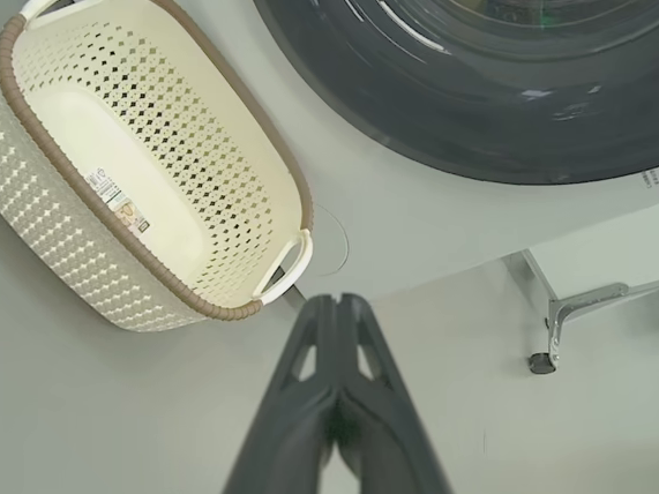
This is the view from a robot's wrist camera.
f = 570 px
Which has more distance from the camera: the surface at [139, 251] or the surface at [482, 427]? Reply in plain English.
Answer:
The surface at [482, 427] is further.
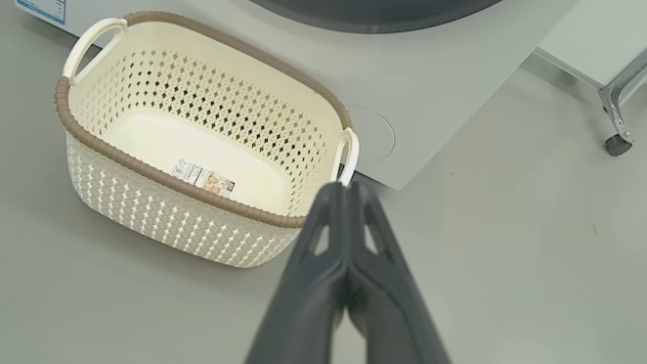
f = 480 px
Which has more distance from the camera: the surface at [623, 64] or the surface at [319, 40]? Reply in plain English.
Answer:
The surface at [623, 64] is further.
